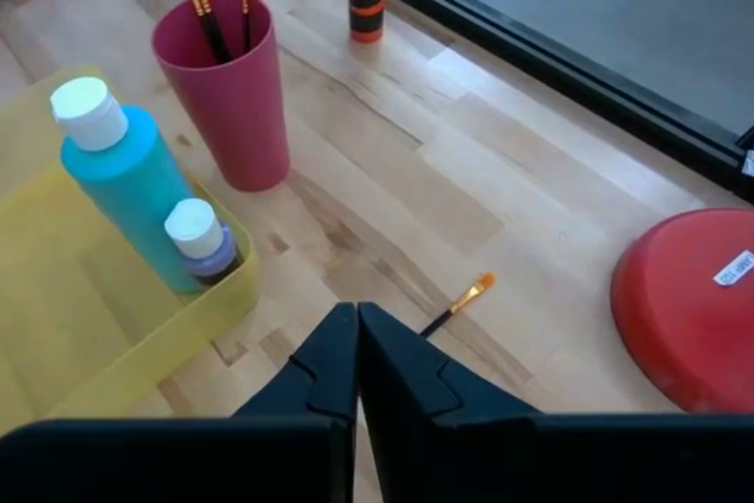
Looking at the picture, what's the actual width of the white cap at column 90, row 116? Around 2.6 centimetres across.
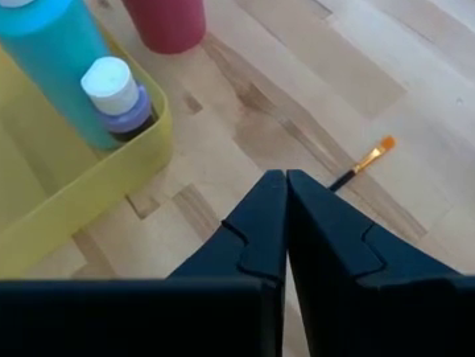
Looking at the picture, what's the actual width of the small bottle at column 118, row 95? Around 2.6 centimetres across.
